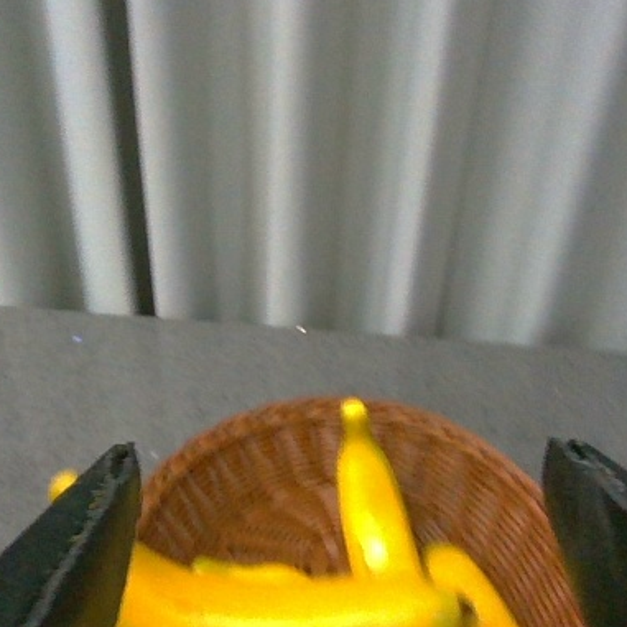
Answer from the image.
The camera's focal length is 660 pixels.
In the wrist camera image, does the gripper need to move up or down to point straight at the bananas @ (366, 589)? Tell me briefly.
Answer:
Shift down.
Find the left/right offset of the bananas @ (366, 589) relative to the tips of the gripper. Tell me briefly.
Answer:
Estimate: 40 millimeters to the right.
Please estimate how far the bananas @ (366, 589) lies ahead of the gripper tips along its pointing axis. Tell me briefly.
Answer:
It's 132 millimeters.
